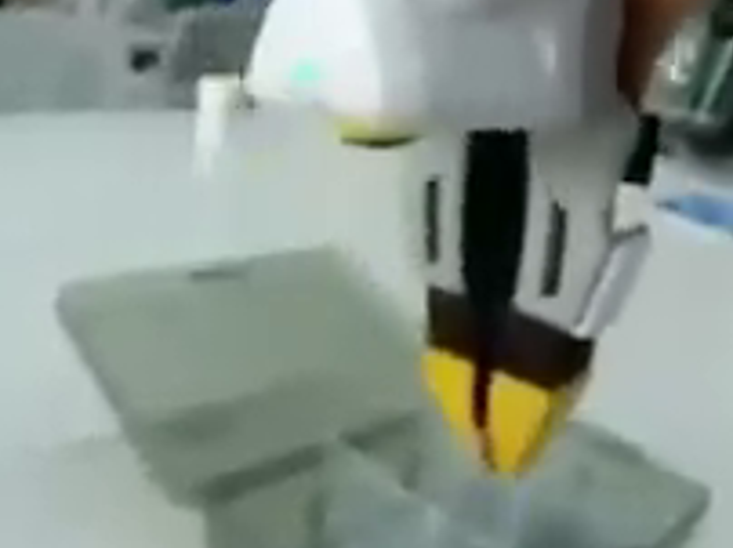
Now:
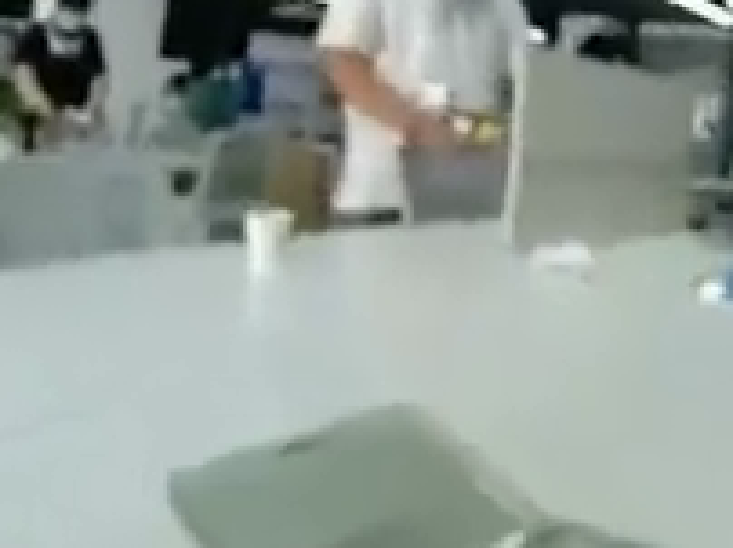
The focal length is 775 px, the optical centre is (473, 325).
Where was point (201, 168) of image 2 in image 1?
[164, 47]
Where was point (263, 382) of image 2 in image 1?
[192, 235]
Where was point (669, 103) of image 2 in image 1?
hidden
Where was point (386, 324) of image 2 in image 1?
[330, 196]
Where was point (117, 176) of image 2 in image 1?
[78, 45]
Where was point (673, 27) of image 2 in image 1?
out of view
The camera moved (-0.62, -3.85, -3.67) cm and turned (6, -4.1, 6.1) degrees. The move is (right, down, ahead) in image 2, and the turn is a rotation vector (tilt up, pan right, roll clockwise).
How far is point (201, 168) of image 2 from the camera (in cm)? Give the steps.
Same point in image 1: (164, 47)
Lens distortion: too large to triangulate
Depth ≈ 287.0 cm
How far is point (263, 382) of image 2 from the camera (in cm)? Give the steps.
Same point in image 1: (192, 235)
Lens distortion: too large to triangulate
Depth ≈ 68.4 cm
